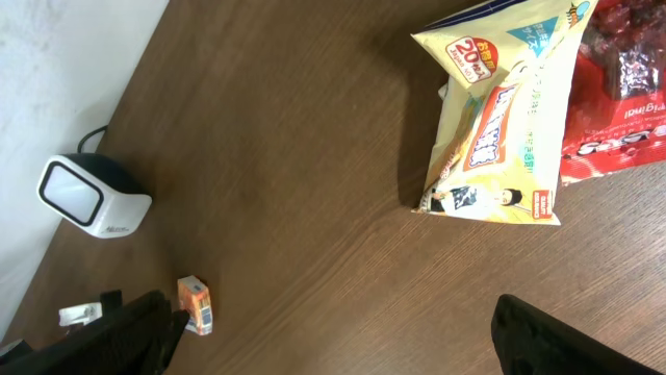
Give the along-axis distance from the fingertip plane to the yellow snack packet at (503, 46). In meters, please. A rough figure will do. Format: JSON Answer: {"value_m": 0.19}
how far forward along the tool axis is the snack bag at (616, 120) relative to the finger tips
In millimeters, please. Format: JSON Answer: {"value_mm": 198}
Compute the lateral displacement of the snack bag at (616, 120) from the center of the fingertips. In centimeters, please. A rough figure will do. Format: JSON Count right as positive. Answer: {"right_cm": 23}
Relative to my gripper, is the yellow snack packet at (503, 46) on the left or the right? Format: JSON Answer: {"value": "right"}
